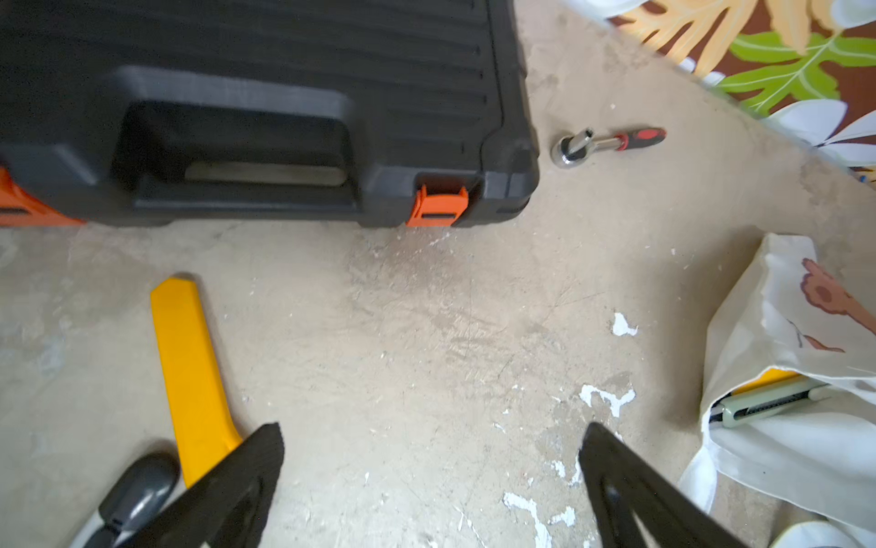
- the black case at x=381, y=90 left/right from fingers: Left 3.1 cm.
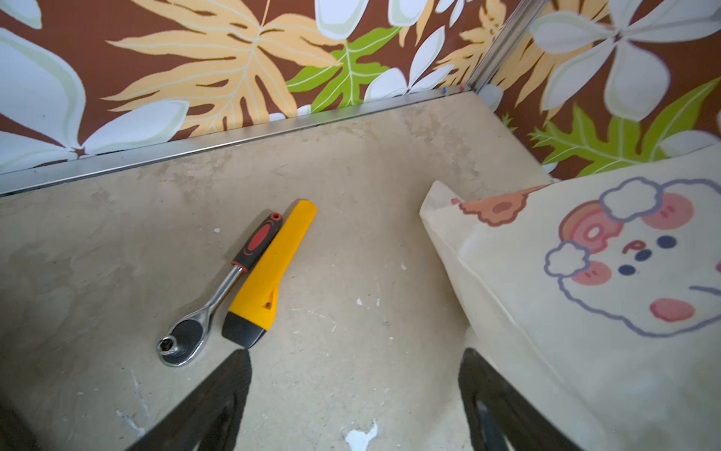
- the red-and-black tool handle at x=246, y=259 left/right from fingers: Left 10.7 cm.
